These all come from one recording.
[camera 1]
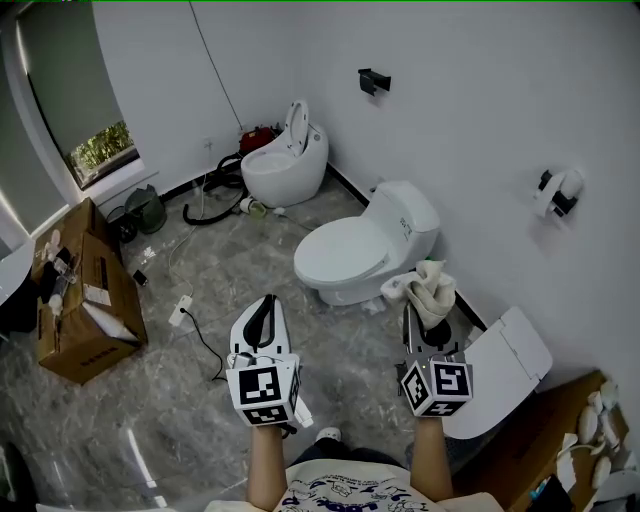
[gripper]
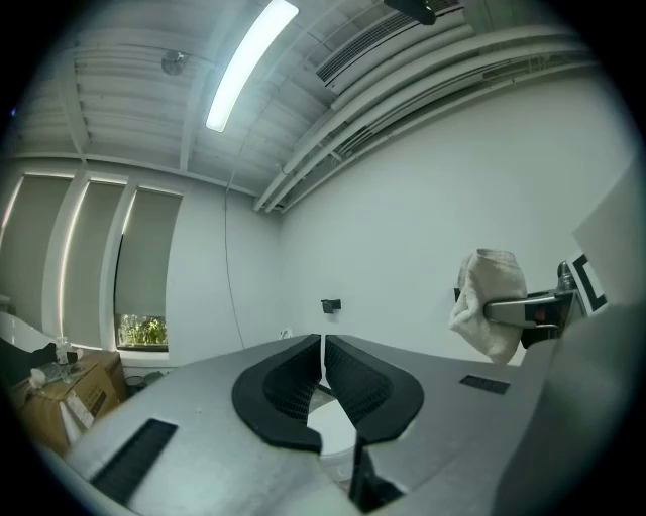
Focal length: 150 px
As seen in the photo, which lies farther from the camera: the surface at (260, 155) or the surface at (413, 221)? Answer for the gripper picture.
The surface at (260, 155).
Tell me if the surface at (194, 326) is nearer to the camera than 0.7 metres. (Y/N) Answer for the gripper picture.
N.
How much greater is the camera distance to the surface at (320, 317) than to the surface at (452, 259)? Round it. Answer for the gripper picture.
Roughly 0.9 metres.
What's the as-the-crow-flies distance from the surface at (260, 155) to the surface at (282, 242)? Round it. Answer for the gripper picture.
Roughly 1.4 metres.
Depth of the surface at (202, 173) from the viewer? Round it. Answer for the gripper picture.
Roughly 1.7 metres.
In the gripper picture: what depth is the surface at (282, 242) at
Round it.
Roughly 2.6 metres.
